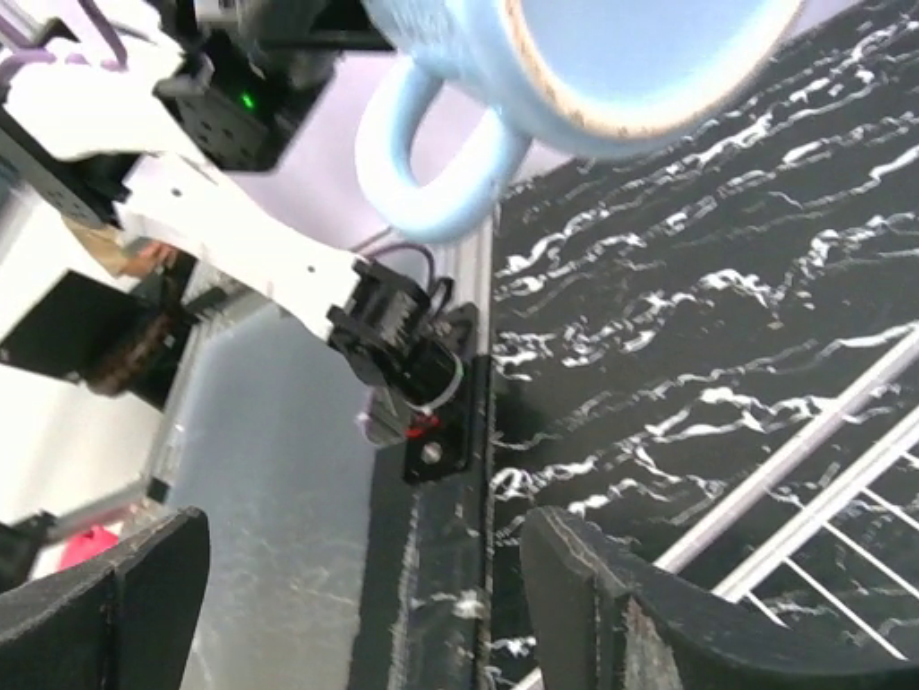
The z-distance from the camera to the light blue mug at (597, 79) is 15 cm.
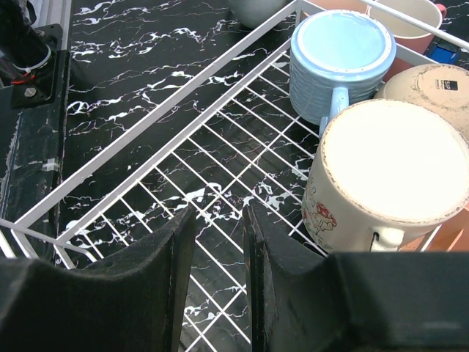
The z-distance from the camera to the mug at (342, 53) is 28 cm.
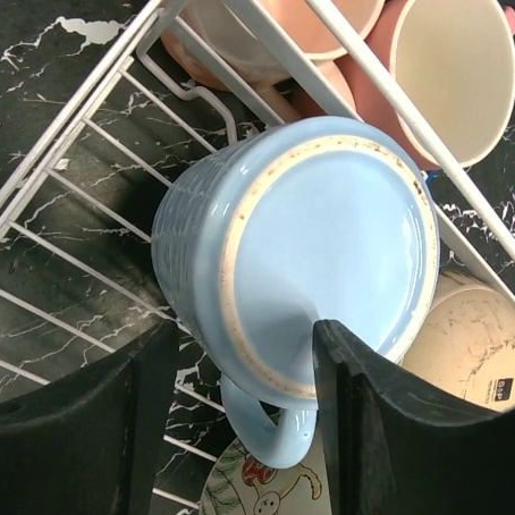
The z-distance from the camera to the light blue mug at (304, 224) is 14 cm.
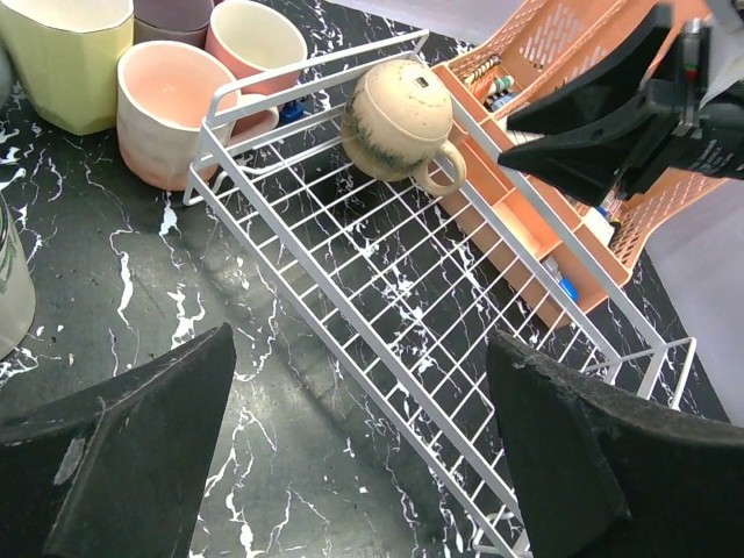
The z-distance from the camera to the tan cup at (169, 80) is 36 cm.
